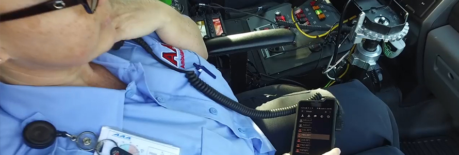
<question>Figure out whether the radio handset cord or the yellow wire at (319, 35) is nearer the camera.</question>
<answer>radio handset cord</answer>
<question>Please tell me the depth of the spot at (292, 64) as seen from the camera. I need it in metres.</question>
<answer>1.71</answer>
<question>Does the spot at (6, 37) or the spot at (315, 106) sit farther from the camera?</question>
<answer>spot at (315, 106)</answer>
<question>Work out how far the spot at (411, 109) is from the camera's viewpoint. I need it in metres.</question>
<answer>1.79</answer>
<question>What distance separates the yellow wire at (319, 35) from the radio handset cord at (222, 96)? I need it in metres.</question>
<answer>0.54</answer>
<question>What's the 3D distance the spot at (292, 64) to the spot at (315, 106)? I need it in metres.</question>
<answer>0.40</answer>
